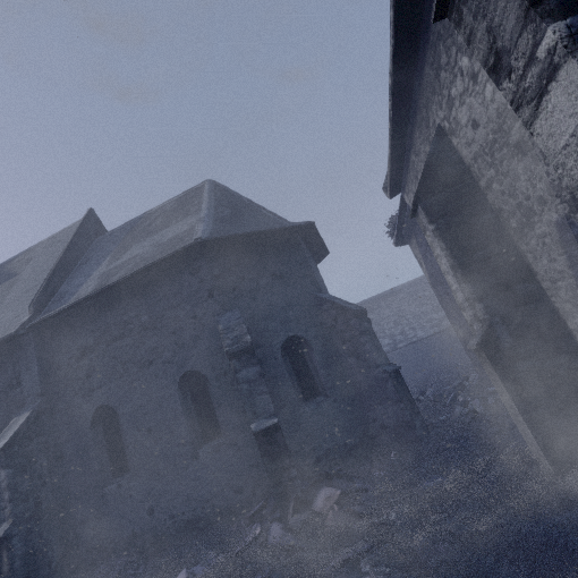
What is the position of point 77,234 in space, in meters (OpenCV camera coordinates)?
(-8.99, -2.35, 15.01)

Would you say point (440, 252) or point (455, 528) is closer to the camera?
point (455, 528)

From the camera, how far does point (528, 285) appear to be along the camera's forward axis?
18.5 ft

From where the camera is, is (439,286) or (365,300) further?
(365,300)

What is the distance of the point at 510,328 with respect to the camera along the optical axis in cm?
561

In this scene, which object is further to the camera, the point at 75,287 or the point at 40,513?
the point at 75,287

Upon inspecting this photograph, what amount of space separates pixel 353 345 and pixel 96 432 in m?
7.79

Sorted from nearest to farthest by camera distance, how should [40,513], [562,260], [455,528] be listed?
[562,260], [455,528], [40,513]

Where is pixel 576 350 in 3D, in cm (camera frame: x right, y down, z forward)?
(410, 87, 537)

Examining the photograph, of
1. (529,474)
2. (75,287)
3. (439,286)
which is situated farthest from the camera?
(439,286)

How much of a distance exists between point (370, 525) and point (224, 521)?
465 centimetres

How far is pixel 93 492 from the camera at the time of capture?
32.6 ft

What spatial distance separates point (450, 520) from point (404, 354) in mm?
29915

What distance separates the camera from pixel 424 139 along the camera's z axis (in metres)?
7.36

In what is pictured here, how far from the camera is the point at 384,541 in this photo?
511 cm

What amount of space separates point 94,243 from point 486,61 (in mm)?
16423

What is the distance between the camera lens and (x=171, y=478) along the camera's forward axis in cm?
947

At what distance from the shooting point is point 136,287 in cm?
1076

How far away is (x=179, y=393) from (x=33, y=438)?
416 cm

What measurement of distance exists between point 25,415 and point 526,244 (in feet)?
40.9

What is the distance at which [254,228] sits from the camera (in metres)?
11.6

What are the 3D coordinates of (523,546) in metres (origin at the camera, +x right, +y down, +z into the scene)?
(2.49, 2.74, 4.07)

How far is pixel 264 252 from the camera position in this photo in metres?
11.3
